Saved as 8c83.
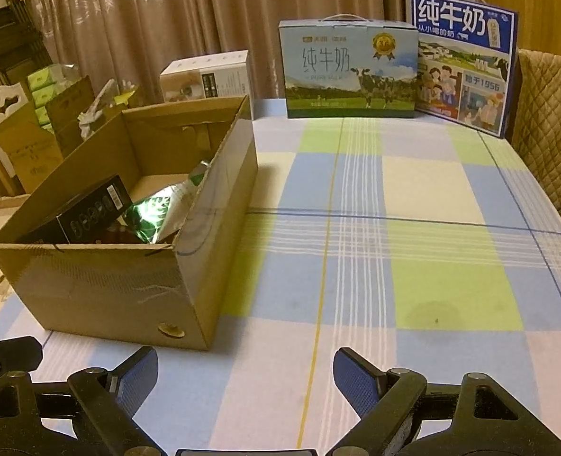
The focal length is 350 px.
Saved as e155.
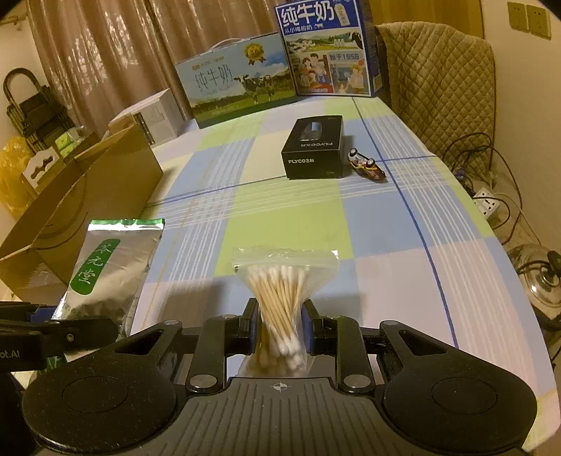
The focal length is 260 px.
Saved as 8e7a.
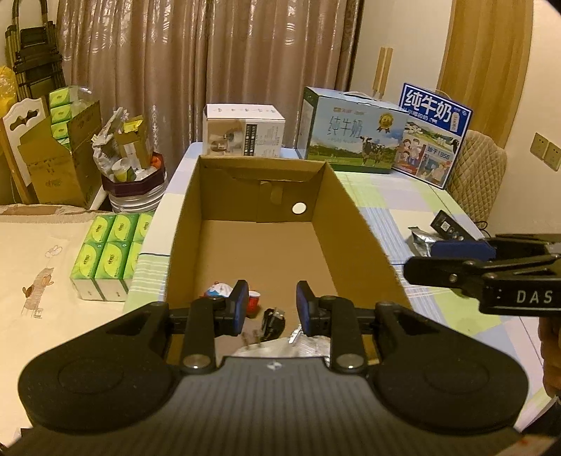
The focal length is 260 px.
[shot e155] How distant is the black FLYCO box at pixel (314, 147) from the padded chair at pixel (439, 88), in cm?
58.3
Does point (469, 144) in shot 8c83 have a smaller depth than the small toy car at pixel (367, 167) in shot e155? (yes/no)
No.
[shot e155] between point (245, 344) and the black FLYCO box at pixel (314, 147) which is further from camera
black FLYCO box at pixel (314, 147)
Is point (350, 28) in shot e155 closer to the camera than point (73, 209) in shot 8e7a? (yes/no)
Yes.
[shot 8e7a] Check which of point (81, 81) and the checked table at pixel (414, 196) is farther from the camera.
point (81, 81)
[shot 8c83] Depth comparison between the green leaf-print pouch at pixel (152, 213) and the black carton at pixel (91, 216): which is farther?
green leaf-print pouch
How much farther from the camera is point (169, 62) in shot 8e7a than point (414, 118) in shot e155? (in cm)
58.5
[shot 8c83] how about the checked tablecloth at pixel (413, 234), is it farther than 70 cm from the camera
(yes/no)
No.
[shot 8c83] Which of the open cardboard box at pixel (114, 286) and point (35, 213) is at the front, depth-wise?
open cardboard box at pixel (114, 286)
